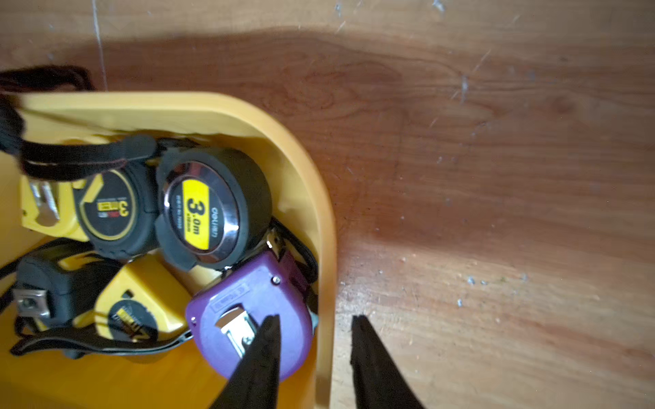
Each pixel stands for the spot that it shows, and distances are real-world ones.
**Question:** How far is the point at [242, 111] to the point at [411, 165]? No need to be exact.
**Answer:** 10 centimeters.

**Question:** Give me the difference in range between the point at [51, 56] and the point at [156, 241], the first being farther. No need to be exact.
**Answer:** 3 centimeters.

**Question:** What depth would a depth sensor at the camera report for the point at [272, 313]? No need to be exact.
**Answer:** 12 centimeters.

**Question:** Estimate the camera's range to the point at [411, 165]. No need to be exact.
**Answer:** 13 centimeters.

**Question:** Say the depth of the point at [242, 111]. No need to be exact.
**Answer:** 8 centimeters.

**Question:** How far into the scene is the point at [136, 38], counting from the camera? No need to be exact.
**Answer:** 16 centimeters.

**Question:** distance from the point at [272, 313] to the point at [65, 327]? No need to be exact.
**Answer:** 14 centimeters.

